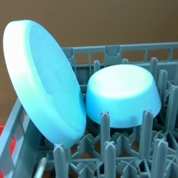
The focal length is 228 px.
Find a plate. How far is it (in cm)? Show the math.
Location: (45, 80)
Edges: (16, 21), (73, 144)
Span in pixels = √((73 - 16)² + (144 - 21)²) = 136 px
Physical span ≈ 16.1 cm
Depth = focal length · physical span / span in pixels = 228 · 16.1 / 136 = 27.0 cm
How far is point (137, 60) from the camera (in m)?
0.488
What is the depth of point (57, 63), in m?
0.324
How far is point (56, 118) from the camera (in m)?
0.242
